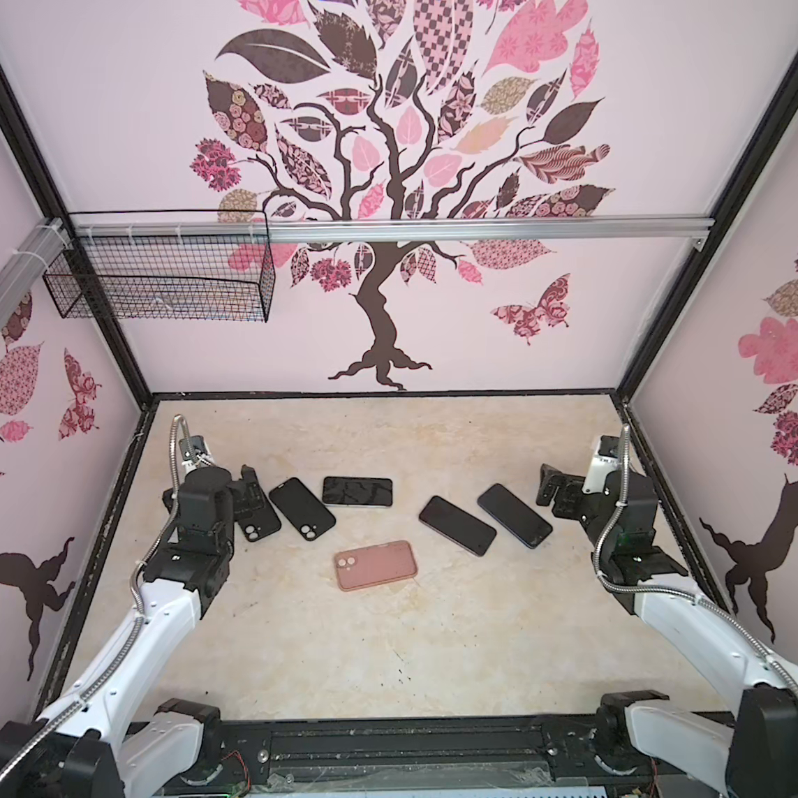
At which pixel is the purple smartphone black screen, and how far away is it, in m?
(468, 531), 0.997 m
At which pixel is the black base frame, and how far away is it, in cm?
(445, 757), 76.1 cm
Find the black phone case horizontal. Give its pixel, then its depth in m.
(383, 491), 1.060 m
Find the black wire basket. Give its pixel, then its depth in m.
(92, 276), 0.975 m
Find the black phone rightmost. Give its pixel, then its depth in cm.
(497, 500), 103.6 cm
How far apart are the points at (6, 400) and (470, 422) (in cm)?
90.1
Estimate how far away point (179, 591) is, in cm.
55.2
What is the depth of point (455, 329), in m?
1.166
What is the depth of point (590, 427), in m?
1.176
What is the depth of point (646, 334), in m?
1.158
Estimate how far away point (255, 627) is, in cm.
88.6
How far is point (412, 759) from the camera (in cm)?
76.0
